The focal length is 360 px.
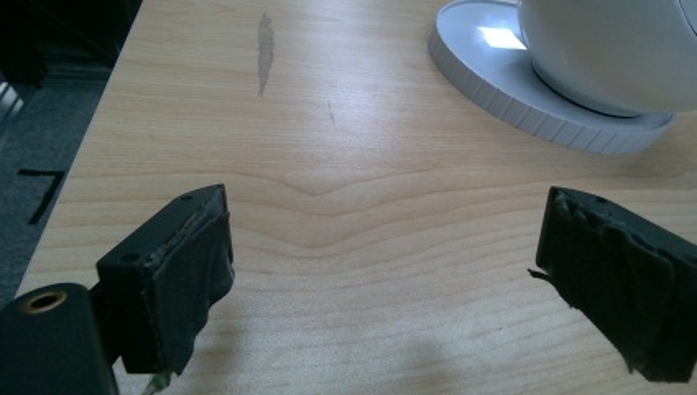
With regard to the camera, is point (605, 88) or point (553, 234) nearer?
point (553, 234)

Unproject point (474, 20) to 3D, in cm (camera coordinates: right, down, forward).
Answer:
(9.2, -13.0, 26.0)

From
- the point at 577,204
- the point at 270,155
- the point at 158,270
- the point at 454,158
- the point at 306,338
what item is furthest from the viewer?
the point at 454,158

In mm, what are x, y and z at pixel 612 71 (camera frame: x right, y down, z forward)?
(133, -63, 178)

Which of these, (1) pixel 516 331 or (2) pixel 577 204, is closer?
(2) pixel 577 204

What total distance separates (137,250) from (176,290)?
0.010 m

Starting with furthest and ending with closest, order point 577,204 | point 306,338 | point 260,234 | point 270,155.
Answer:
point 270,155 → point 260,234 → point 306,338 → point 577,204

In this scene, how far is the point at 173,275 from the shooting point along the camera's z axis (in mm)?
66

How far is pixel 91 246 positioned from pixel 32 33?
149.6 centimetres

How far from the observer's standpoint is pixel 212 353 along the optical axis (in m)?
0.102

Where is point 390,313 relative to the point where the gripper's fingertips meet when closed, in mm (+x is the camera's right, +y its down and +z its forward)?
(4, 31, 7)

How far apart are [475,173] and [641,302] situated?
0.112m

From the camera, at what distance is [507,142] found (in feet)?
0.645

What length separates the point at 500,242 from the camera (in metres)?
0.149

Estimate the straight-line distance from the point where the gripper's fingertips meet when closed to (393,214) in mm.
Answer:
36

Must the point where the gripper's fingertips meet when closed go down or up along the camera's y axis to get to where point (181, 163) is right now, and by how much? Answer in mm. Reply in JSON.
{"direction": "up", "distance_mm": 21}

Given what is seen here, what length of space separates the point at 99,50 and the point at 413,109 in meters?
1.461

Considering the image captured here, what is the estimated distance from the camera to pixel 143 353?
0.064 m

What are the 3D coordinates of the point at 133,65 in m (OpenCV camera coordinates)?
(-0.109, -0.067, 0.179)

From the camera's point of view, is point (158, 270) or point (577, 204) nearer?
point (158, 270)

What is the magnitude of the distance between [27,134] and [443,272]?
137.5 cm

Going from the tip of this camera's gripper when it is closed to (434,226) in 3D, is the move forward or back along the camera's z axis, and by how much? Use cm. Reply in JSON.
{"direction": "forward", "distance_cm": 3.5}

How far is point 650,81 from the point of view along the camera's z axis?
172 millimetres

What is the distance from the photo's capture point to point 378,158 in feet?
0.554

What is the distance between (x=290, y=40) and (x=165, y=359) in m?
0.205

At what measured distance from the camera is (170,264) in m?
0.065

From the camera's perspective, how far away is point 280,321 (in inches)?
4.39
